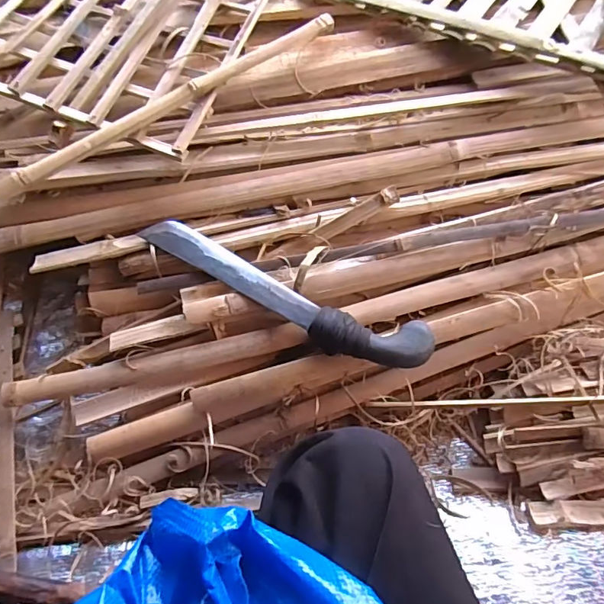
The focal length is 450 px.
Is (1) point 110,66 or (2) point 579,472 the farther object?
(1) point 110,66

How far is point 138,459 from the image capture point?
21.55 inches

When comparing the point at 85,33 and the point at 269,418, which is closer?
the point at 269,418

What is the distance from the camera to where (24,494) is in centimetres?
53.9

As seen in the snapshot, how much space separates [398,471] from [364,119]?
46.3 centimetres

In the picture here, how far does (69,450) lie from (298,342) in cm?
33.4

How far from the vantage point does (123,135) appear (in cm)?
56.5

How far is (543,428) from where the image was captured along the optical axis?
20.20 inches

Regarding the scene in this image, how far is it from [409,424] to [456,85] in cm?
46.6

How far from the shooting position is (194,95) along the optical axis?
0.588m

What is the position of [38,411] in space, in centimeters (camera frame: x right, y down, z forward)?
(-35.9, 14.9, 59.9)

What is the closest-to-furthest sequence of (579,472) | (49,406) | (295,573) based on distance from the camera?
(295,573) < (579,472) < (49,406)

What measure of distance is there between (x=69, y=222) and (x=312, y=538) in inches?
19.74

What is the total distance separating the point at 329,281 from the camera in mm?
549

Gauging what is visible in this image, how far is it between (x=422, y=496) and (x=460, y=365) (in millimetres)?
198

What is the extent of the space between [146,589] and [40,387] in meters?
0.294

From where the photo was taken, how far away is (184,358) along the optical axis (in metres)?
0.554

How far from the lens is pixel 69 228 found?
60.3cm

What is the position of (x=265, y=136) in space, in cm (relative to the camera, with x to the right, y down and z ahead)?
(-5.2, -22.9, 61.7)

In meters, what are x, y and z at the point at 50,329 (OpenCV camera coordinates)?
(-0.378, 0.042, 0.662)

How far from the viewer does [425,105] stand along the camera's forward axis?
633 millimetres

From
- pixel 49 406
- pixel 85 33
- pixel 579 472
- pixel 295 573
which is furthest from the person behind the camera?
pixel 85 33

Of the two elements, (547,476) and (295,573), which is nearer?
(295,573)
